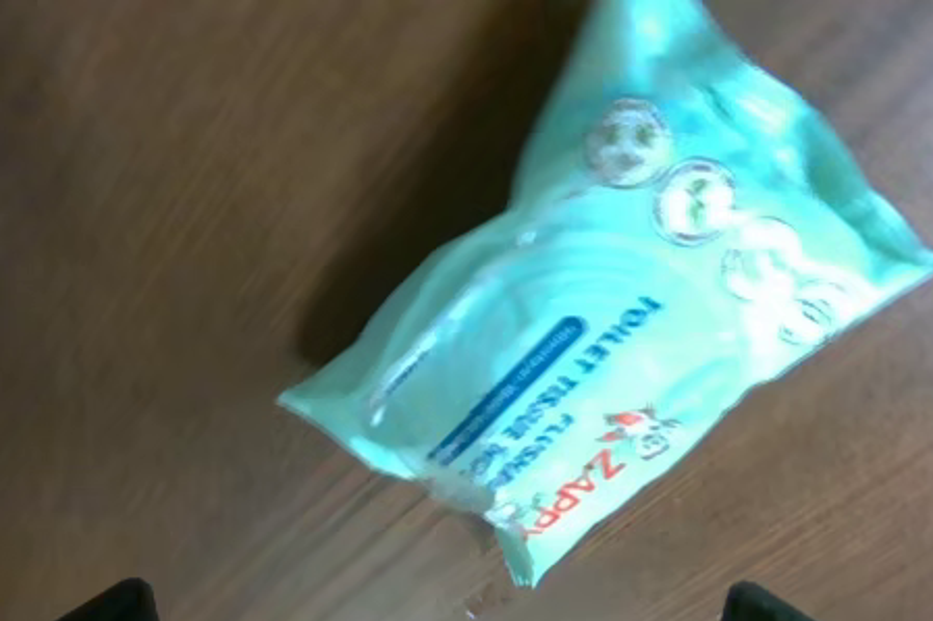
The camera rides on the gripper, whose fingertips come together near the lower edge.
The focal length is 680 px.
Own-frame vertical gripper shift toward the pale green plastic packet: up
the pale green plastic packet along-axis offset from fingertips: 3 centimeters
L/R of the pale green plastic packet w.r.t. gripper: right
